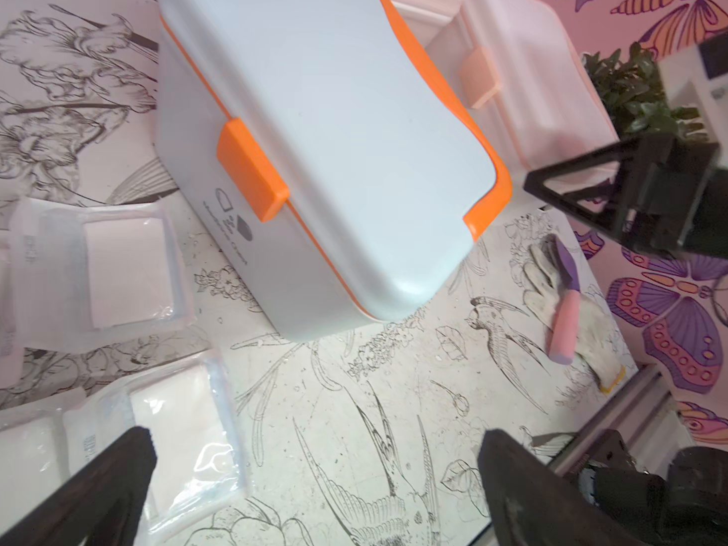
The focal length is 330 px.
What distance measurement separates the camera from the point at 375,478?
29.7 centimetres

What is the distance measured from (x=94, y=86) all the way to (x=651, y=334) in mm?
833

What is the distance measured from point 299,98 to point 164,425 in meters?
0.211

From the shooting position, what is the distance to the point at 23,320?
0.181m

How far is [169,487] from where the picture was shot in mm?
208

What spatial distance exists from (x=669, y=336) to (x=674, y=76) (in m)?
0.493

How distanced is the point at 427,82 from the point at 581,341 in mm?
466

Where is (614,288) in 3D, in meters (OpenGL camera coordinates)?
(0.433, -0.023, -0.659)

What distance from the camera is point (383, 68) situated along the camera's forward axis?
20.3 cm

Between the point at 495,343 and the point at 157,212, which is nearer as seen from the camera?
the point at 157,212

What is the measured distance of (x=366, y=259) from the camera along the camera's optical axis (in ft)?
0.547

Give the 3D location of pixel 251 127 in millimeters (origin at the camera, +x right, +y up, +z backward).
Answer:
(-57, 68, -158)

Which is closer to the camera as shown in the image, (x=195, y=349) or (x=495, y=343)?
(x=195, y=349)

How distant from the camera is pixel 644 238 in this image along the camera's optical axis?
25.7 centimetres

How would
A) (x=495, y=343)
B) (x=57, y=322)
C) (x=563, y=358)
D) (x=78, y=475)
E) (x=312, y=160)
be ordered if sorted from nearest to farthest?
1. (x=78, y=475)
2. (x=312, y=160)
3. (x=57, y=322)
4. (x=495, y=343)
5. (x=563, y=358)

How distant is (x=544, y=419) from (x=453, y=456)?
16.4 cm

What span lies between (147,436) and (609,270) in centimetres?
75.2

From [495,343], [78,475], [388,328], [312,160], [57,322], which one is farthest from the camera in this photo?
[495,343]

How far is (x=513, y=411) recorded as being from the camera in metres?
0.423

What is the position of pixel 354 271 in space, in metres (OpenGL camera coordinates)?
(-0.006, 0.001, -0.171)

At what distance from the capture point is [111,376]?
0.682 feet

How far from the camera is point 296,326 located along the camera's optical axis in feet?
0.806

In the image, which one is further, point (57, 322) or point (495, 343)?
point (495, 343)
